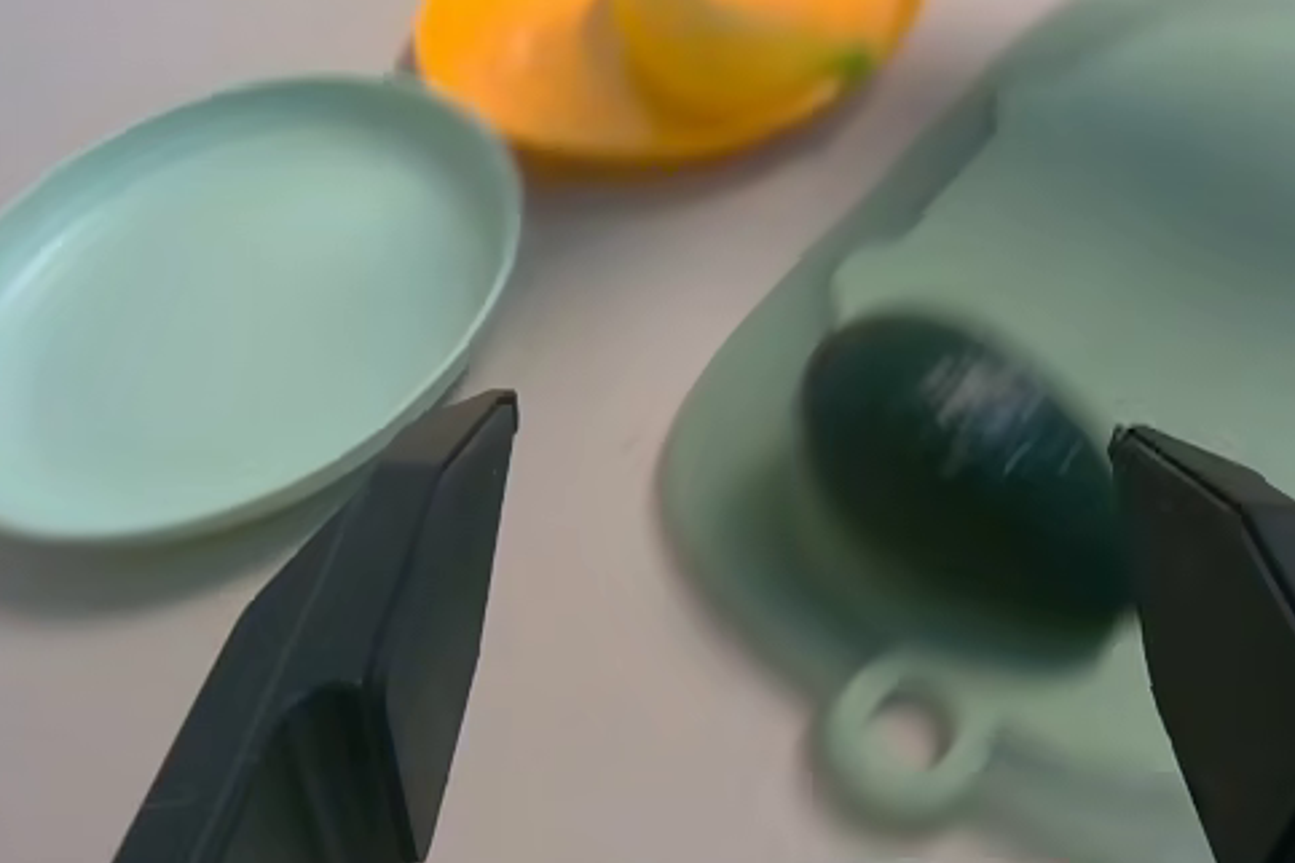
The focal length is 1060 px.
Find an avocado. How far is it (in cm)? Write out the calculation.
Position in the image: (945, 454)
Opposite edges: (918, 569), (1031, 371)
Apparent size = √((1031 - 918)² + (569 - 371)²) = 228 px
Actual size ≈ 5.0 cm
Depth = focal length · actual size / apparent size = 1060 · 5.0 / 228 = 23.2 cm
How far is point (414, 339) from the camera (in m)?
0.339
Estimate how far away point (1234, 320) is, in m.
0.296
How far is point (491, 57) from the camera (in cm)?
41.4
